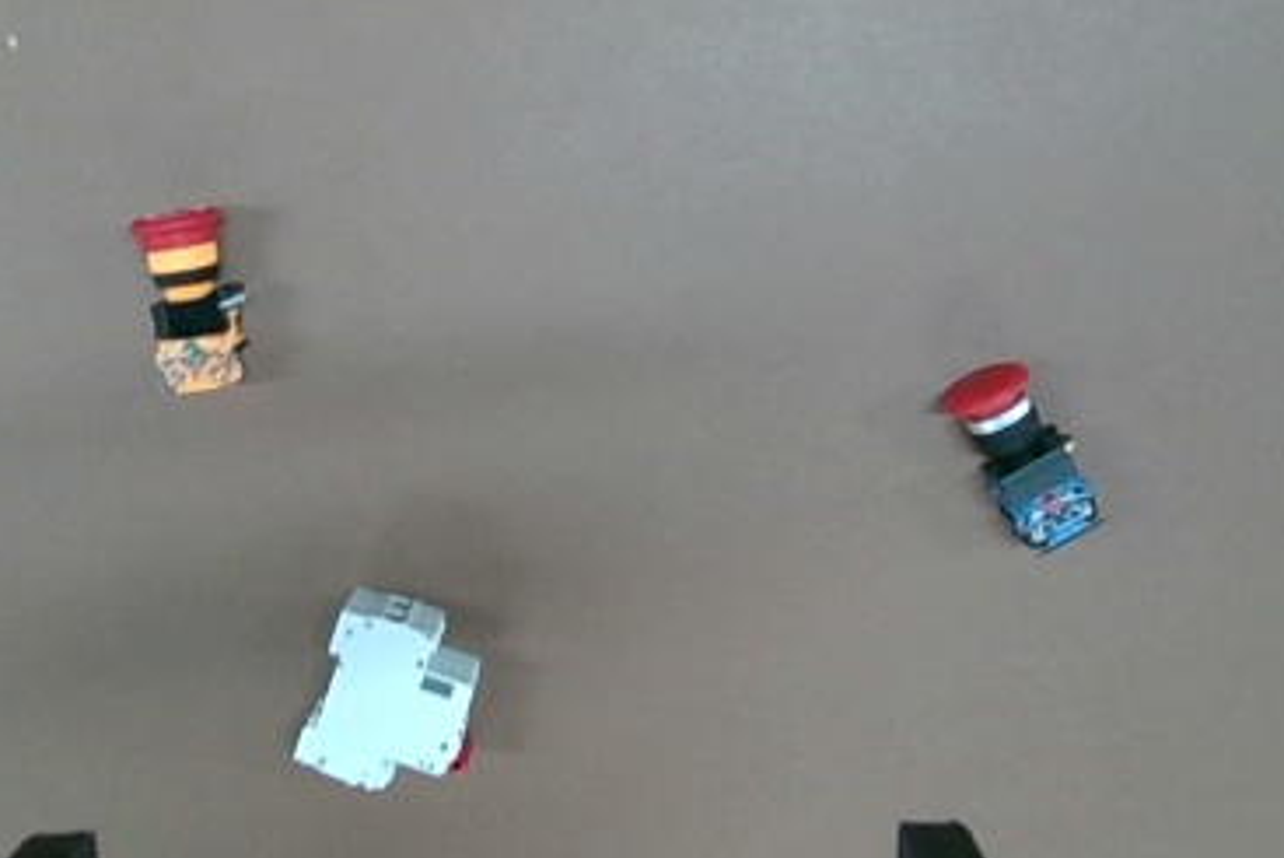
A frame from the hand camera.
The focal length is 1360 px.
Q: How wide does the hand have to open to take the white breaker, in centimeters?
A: The white breaker is roughly 6.4 centimeters across.
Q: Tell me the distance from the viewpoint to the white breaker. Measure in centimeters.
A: Measured from the camera, the white breaker is 58.9 centimeters away.
